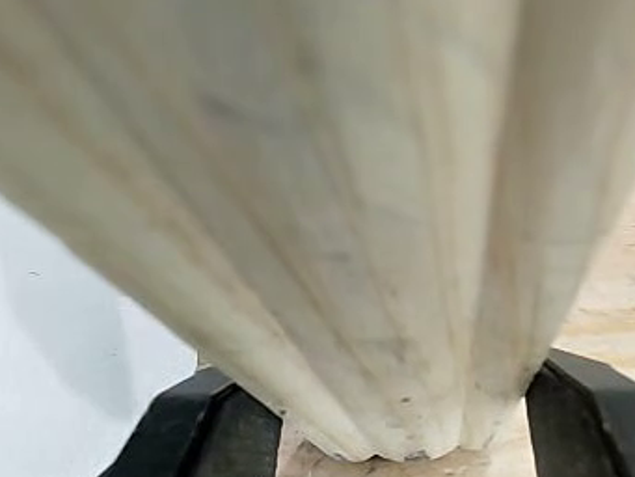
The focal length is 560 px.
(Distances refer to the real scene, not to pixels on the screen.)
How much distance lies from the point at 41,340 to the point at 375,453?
9.6 centimetres

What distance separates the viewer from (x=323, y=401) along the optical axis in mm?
74

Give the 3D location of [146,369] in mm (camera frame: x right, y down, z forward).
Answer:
(-43, 34, 149)

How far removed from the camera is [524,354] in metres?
0.07

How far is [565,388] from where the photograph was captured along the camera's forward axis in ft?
0.23

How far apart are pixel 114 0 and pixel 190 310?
0.03 metres

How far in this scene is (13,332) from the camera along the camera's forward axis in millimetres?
159

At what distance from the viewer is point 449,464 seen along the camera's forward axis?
10.9 centimetres

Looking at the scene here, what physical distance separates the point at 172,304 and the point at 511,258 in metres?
0.03

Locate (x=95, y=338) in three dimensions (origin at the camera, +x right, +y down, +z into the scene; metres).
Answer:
(-0.057, 0.027, 0.157)

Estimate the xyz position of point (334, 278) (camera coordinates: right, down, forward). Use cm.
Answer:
(0.2, 0.4, 5.4)

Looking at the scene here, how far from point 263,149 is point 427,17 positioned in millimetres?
14

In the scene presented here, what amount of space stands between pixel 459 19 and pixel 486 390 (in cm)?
6.0

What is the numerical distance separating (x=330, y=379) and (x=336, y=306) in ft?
0.05

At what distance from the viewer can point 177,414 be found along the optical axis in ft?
0.24

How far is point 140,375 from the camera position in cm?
14.8

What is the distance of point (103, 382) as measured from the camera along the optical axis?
0.482 feet

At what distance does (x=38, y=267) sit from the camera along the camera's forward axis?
0.17 meters
